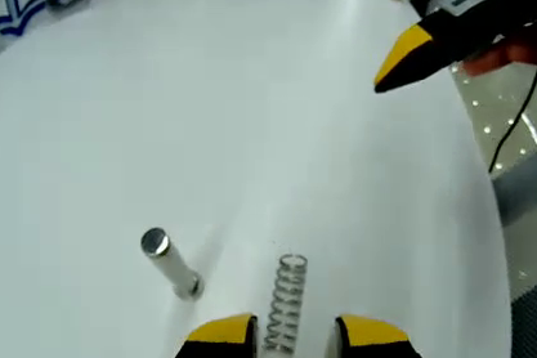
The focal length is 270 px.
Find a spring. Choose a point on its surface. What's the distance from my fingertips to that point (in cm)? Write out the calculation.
Where the fingertips would meet: at (299, 317), depth ≈ 11.6 cm
Spring: at (287, 300), depth ≈ 13.7 cm
Ahead = object depth - fingertip depth = 13.7 - 11.6 = 2.1 cm
Right of the fingertips ≈ -0.5 cm
Down from the fingertips ≈ 0.1 cm
Distance = sqrt(ahead^2 + right^2 + down^2) = sqrt(2.1^2 + (-0.5)^2 + 0.1^2) = 2.2 cm
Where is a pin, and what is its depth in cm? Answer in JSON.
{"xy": [173, 264], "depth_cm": 9.9}
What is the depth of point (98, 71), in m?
0.265
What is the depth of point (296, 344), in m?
0.124
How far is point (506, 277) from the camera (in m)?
0.155
